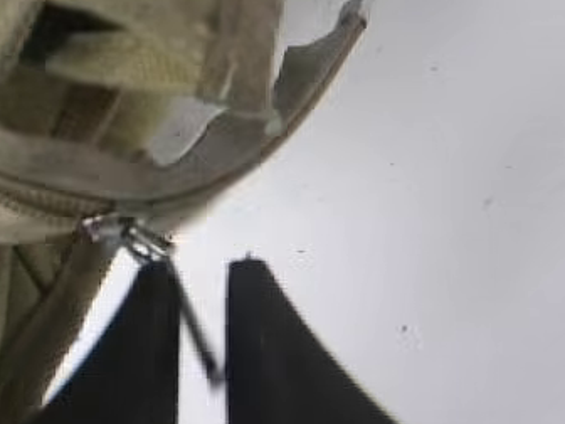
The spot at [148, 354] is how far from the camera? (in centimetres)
Its depth is about 9.2 cm.
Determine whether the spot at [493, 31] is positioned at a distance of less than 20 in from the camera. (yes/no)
Yes.
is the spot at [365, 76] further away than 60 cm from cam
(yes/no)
No.
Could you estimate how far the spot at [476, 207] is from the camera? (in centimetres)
It's about 32.6 cm away.
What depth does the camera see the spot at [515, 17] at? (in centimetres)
Depth: 30.8 cm.
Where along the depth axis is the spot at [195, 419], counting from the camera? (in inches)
Its depth is about 13.8 in.
